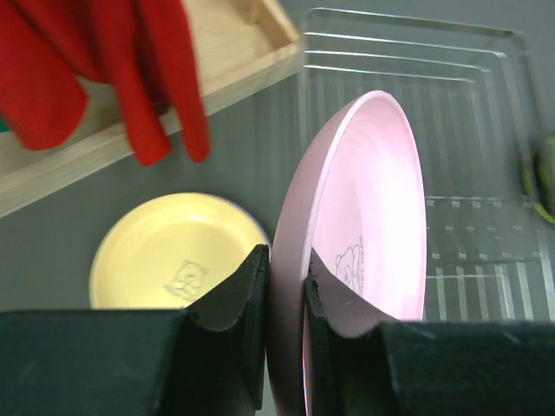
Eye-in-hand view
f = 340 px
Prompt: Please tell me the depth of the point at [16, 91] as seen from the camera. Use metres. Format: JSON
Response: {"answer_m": 0.191}

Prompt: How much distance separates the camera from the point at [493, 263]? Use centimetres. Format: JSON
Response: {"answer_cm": 49.0}

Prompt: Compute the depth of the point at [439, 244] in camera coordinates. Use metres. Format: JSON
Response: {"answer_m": 0.484}

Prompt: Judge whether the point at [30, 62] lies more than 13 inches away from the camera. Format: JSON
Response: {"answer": false}

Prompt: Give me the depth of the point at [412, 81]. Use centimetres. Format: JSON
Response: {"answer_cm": 54.0}

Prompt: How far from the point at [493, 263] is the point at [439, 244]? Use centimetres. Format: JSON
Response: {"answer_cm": 8.9}

